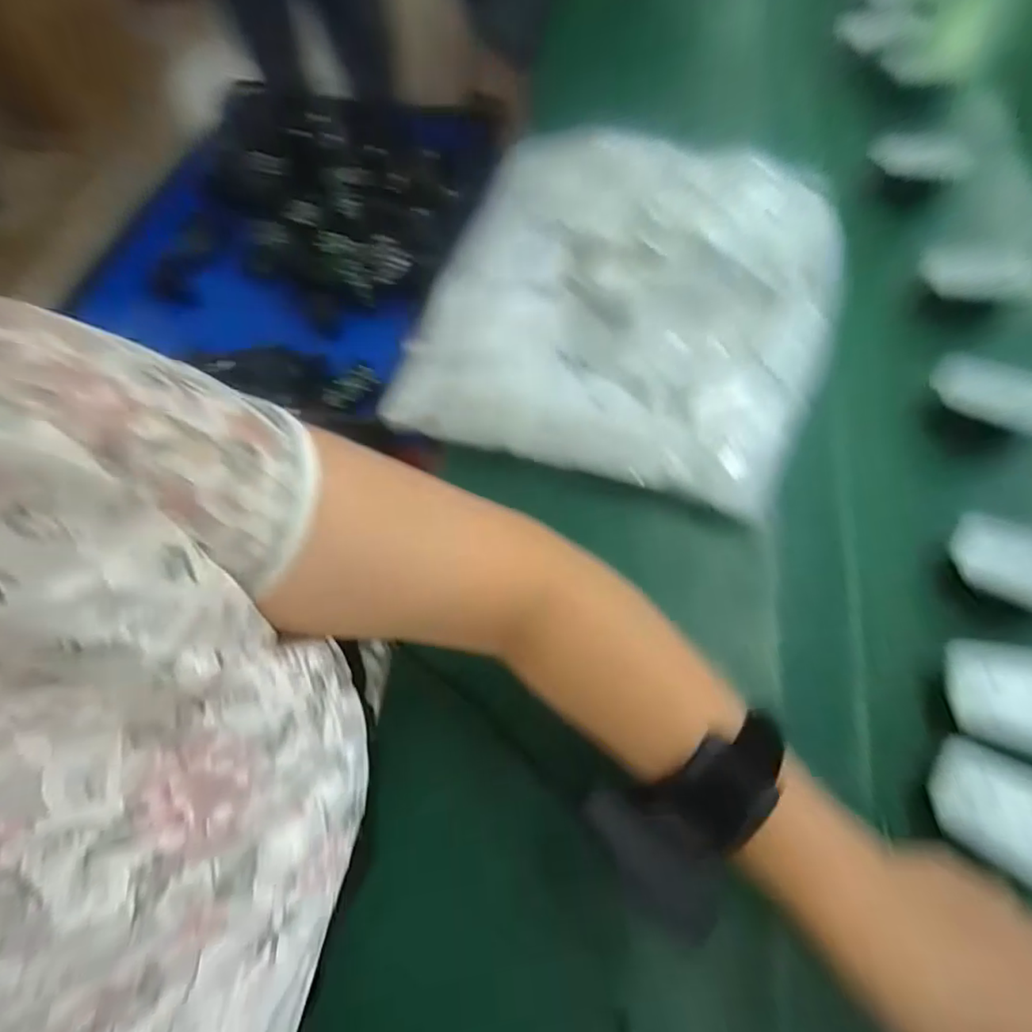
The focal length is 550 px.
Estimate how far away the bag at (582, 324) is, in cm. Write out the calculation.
Edges: (438, 277), (820, 379)
Physical span: about 30.6 cm
Apparent span = sqrt((820 - 438)^2 + (379 - 277)^2) = 395 px
Depth = focal length * physical span / apparent span = 550 * 30.6 / 395 = 42.6 cm
